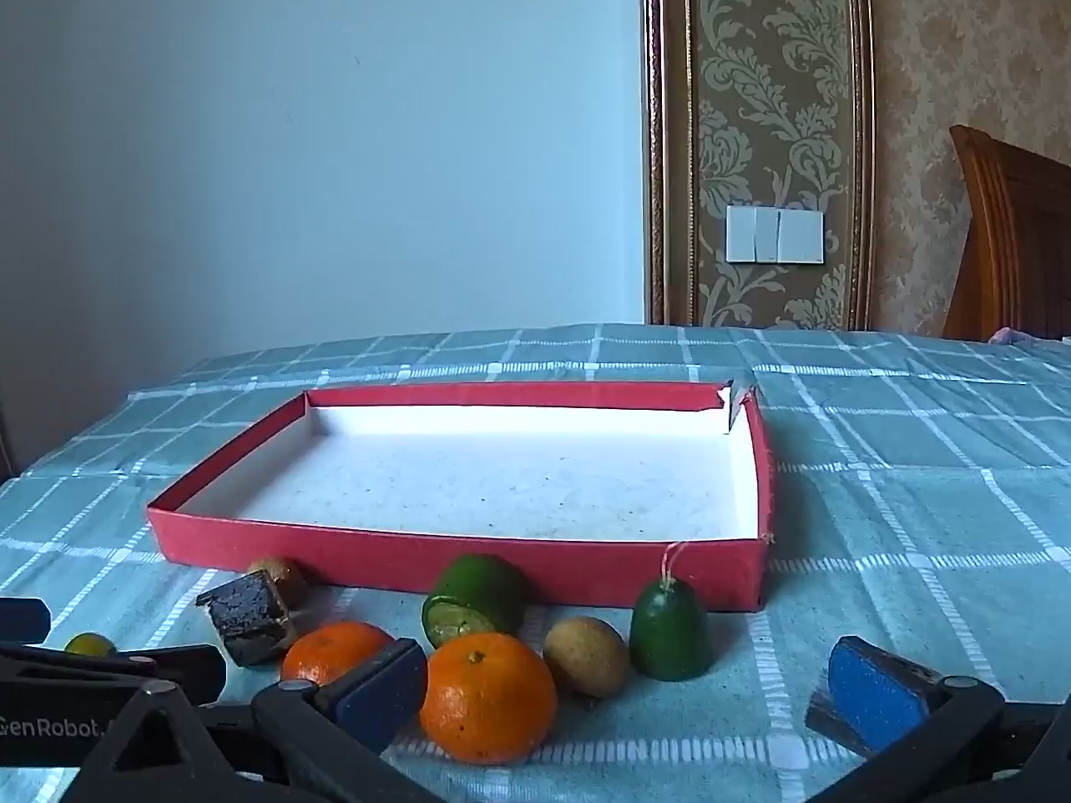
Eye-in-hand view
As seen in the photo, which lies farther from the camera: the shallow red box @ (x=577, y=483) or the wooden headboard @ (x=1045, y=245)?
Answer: I'd go with the wooden headboard.
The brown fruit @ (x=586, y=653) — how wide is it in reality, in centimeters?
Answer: Just about 3 centimeters.
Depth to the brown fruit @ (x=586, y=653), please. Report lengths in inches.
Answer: Roughly 8 inches.
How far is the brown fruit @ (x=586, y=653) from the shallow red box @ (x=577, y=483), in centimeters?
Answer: About 16 centimeters apart.
